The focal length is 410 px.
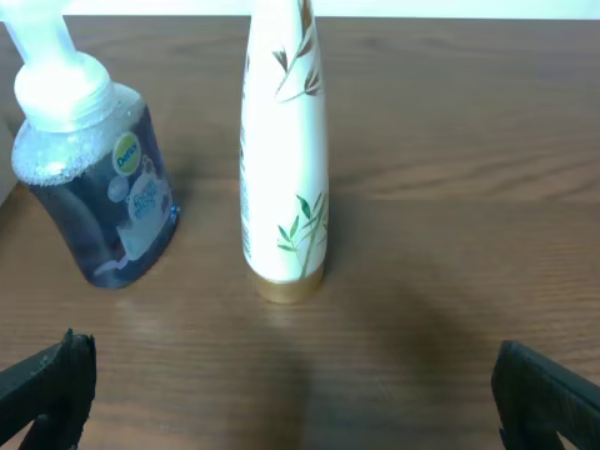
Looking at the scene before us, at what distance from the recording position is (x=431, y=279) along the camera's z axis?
0.856 feet

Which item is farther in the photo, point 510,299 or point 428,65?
point 428,65

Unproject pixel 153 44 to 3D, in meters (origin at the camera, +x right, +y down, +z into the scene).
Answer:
(-0.177, -0.218, 0.482)

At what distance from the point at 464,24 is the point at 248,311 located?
48.8 centimetres

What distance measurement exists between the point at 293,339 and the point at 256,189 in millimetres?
94

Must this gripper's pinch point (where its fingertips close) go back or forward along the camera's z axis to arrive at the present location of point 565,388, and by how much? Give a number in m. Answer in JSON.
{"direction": "back", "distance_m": 0.023}

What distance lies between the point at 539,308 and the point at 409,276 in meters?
0.079

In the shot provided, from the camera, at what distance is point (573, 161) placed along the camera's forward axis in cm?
34.1

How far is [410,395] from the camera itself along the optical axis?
0.696ft

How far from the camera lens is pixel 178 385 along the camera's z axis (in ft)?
0.701

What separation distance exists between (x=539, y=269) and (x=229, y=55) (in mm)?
380

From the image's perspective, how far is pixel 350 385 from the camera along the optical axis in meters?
0.215

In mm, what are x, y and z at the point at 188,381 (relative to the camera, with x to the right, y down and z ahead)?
(-60, 84, 215)

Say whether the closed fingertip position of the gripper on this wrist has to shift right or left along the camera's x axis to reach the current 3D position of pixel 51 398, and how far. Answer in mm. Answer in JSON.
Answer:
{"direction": "left", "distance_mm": 47}

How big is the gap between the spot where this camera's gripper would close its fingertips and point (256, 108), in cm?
10.9

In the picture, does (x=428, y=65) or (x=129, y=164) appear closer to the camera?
(x=129, y=164)

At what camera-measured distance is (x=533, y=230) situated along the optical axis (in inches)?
11.39

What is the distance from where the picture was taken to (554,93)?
0.415 m

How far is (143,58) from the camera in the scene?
0.458 m

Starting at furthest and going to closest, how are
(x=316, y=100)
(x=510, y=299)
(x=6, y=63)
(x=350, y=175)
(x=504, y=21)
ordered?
(x=504, y=21) > (x=6, y=63) > (x=350, y=175) > (x=510, y=299) > (x=316, y=100)

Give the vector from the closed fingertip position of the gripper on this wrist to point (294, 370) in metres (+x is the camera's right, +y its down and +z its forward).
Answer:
(-0.001, 0.045, 0.125)

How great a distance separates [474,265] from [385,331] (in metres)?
0.081

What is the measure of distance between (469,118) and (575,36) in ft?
0.845

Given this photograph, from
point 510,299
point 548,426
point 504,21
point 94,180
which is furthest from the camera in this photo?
point 504,21

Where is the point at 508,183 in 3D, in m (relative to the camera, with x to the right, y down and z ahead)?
(0.165, -0.033, 0.322)

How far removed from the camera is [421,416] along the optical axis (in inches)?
8.07

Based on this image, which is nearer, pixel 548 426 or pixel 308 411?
pixel 548 426
